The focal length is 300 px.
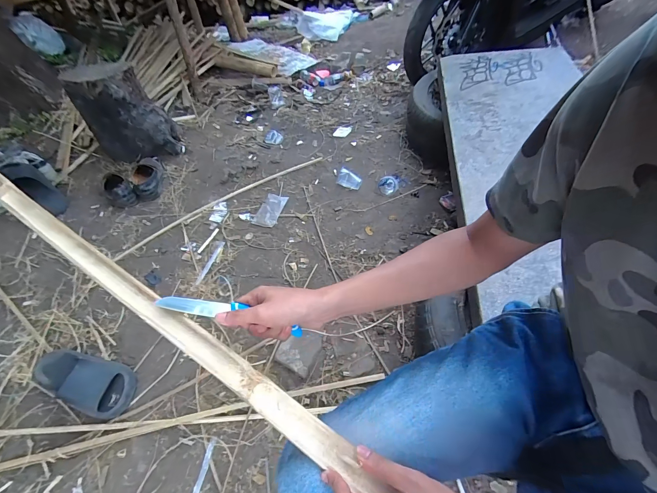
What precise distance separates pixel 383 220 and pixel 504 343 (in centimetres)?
74.9

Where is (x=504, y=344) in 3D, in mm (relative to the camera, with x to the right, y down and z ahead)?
(223, 125, 385)

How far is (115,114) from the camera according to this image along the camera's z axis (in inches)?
46.15

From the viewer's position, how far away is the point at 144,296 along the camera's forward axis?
0.39 meters

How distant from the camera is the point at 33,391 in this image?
802 millimetres

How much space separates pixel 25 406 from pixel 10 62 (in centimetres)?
149.8

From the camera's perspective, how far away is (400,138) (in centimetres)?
135.5

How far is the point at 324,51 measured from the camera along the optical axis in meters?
2.34

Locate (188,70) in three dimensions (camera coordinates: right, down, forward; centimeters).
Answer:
(-75.9, -95.4, 164.0)

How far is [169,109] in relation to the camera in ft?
5.07

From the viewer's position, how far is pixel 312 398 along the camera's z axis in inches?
30.45

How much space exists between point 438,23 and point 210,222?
5.309 ft

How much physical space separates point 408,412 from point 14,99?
2110mm

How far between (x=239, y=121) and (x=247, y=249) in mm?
817

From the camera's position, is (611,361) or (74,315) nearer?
(611,361)

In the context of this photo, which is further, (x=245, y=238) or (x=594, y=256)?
(x=245, y=238)

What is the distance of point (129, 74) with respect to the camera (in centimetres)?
116.9

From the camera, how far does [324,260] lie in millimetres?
1014

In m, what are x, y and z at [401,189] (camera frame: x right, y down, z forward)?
(0.281, -0.222, 1.176)

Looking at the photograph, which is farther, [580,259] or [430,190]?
[430,190]

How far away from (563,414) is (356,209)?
882 mm

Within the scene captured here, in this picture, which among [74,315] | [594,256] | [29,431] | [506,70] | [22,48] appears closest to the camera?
[594,256]

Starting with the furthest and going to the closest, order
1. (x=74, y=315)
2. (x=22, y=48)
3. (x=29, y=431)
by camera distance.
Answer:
(x=22, y=48), (x=74, y=315), (x=29, y=431)
